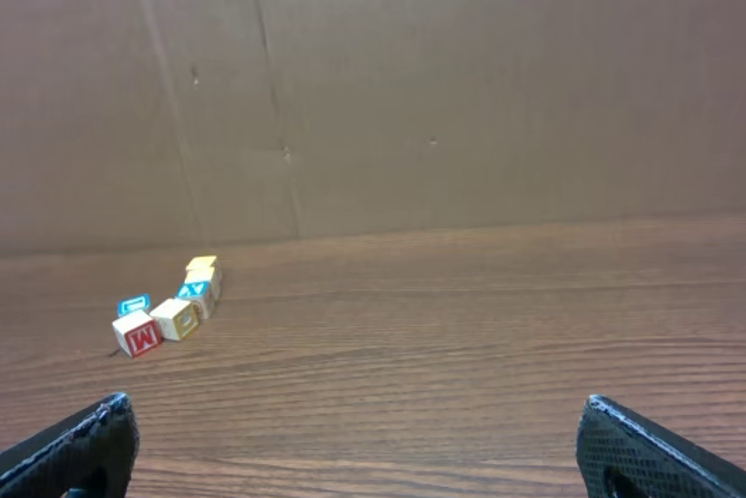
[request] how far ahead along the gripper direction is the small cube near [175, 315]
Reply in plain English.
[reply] Approximately 12.1 inches.
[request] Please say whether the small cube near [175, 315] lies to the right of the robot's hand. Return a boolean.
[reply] false
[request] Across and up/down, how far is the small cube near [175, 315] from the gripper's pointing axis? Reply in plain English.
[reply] Shift 7.0 inches left and 6.7 inches down.
